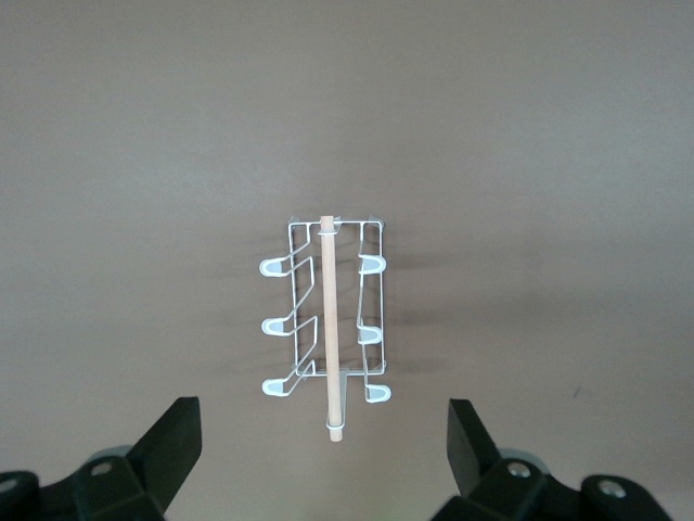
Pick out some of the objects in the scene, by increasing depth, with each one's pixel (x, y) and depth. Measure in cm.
1. wooden dowel: [328, 242]; 43.5 cm
2. white wire rack: [298, 265]; 53.8 cm

